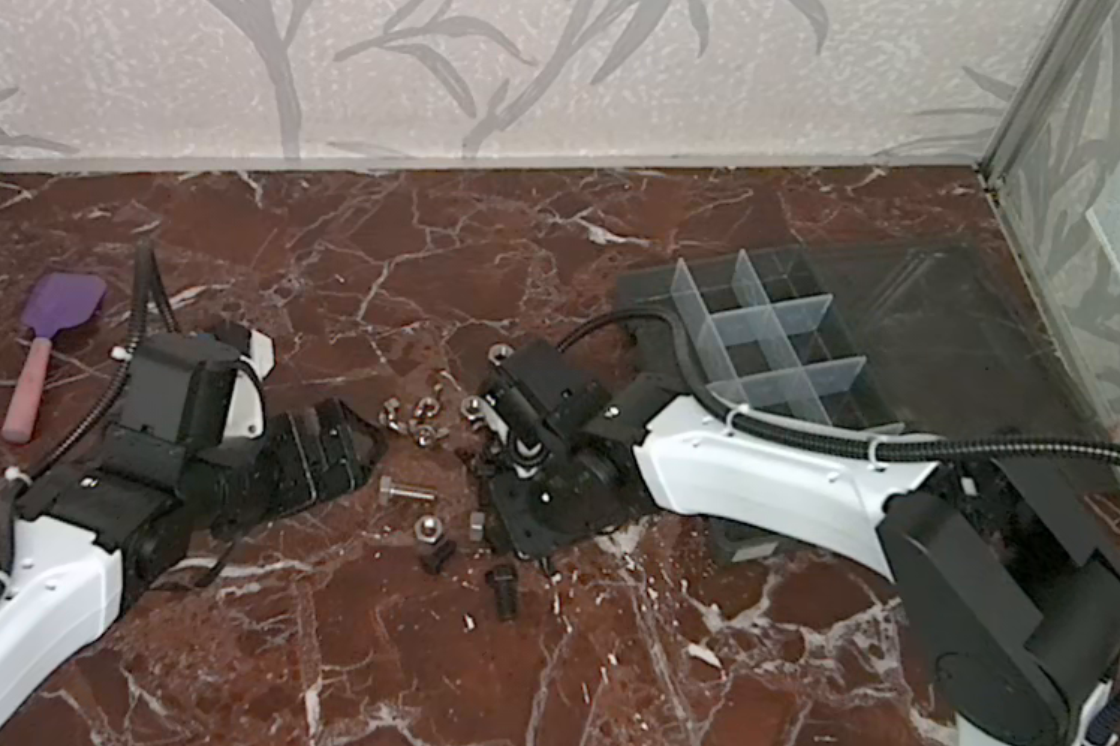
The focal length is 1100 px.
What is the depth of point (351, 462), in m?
0.75
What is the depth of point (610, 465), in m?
0.69
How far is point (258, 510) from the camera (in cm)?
74.8
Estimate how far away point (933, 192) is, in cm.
122.9
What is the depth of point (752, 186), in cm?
123.2
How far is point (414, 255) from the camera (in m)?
1.16
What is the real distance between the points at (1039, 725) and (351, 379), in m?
0.68
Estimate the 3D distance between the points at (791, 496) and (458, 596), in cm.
40.7
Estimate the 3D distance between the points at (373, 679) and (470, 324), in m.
0.36
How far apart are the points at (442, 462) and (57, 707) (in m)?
0.37
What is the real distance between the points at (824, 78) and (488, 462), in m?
0.58
